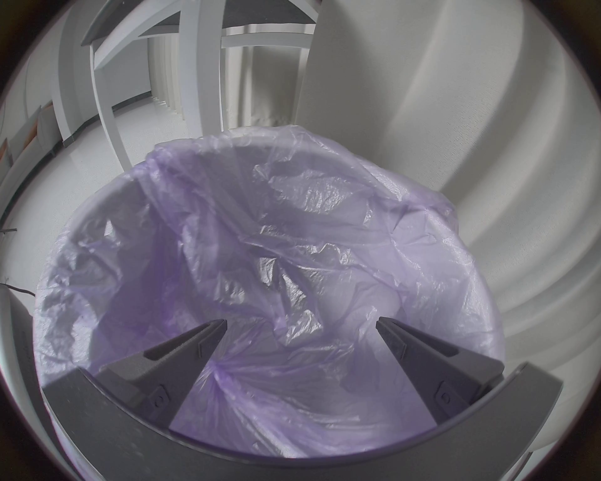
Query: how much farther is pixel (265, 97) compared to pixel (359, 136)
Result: ~17.2 cm
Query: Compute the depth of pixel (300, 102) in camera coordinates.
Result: ~20.8 cm
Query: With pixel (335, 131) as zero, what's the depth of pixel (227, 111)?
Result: ~22.9 cm
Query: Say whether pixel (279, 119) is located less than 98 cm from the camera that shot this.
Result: Yep
